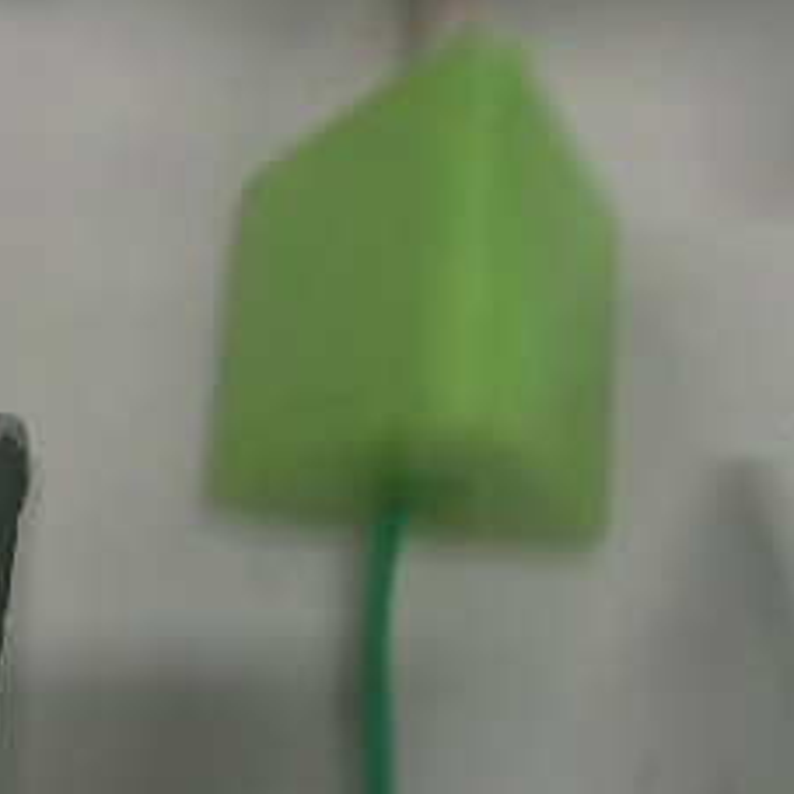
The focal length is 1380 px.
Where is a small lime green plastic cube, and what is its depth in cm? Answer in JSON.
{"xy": [428, 306], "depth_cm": 9.5}
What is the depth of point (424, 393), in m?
0.092
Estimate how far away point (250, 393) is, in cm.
10.9
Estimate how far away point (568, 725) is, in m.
0.107
